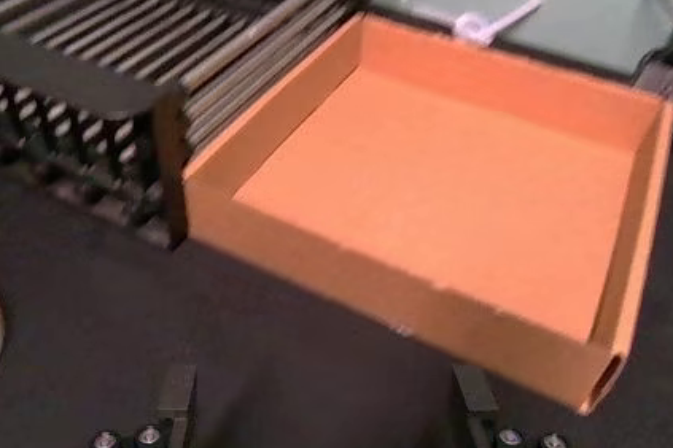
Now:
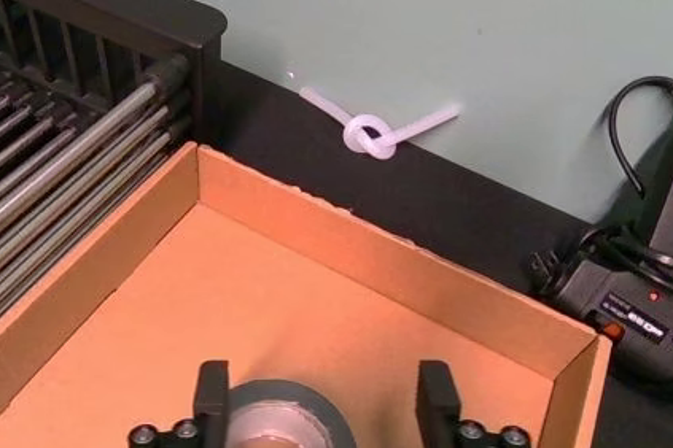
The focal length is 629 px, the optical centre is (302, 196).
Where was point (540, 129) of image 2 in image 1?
[604, 3]
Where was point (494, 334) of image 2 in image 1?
[587, 125]
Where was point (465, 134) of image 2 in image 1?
[546, 19]
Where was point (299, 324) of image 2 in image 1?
[446, 129]
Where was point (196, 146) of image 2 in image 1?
[363, 15]
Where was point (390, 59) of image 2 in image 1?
out of view
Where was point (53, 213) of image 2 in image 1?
[290, 36]
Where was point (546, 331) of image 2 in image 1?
[626, 110]
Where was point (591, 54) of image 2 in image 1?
out of view
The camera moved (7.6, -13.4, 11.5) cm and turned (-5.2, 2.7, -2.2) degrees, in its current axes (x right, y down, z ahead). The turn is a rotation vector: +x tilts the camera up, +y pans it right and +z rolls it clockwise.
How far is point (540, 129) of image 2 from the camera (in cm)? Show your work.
Same point in image 1: (604, 3)
Lens distortion: small
Corrected for the turn = (604, 3) rotated by (5.2, -2.7, 2.2) degrees = (585, -45)
Shift in y = -45 − 129 = -174 px
Pixels from centre = -45 − 196 = -241 px
Depth = (focal length × move down − pixels from centre × move ahead) ÷ shift = (629 × (-13.4) − (-241) × 11.5) ÷ (-174) = (-8428.6 − (-2771.5)) ÷ (-174) = -5657.1 ÷ (-174) = 32.5 cm
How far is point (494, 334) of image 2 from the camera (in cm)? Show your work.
Same point in image 1: (587, 125)
Lens distortion: small
Corrected for the turn = (587, 125) rotated by (5.2, -2.7, 2.2) degrees = (559, 79)
Shift in y = 79 − 334 = -255 px
Pixels from centre = 79 − 196 = -117 px
Depth = (focal length × move down − pixels from centre × move ahead) ÷ shift = (629 × (-13.4) − (-117) × 11.5) ÷ (-255) = (-8428.6 − (-1345.5)) ÷ (-255) = -7083.1 ÷ (-255) = 27.8 cm
